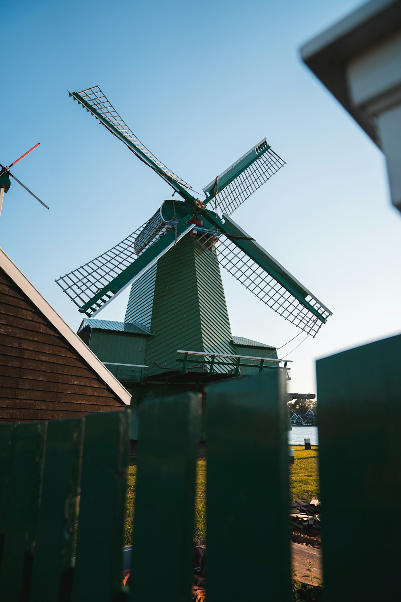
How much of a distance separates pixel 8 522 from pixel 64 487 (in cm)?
45

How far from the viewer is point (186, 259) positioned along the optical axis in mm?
14109

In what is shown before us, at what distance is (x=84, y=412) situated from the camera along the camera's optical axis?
19.6 ft

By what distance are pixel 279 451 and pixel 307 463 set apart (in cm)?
1036

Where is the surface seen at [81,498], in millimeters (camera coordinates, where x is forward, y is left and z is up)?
(1063, 332, -550)

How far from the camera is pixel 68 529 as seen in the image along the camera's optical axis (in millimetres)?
1098

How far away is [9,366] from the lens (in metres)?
5.11

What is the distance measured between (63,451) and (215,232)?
1404 centimetres

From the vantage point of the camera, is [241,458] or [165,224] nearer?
[241,458]

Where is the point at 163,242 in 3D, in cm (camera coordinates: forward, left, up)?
(1353, 133, 206)

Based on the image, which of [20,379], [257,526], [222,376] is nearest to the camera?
[257,526]

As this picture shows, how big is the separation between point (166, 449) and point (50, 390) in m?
5.19

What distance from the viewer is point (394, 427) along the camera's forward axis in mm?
621

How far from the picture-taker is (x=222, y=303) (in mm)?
14383

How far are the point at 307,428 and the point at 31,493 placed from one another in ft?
174

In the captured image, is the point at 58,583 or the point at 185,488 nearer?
the point at 185,488

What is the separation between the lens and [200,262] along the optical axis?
47.1 feet

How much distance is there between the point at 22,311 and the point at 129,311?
33.5 ft

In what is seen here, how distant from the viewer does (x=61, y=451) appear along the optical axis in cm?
118

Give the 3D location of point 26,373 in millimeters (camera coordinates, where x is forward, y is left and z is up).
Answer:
(5276, 2404, -1002)

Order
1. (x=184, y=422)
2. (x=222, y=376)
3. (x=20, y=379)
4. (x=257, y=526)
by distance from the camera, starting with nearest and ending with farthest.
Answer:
(x=257, y=526)
(x=184, y=422)
(x=20, y=379)
(x=222, y=376)

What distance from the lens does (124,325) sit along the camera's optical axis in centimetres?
1354

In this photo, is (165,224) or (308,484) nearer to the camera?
(308,484)
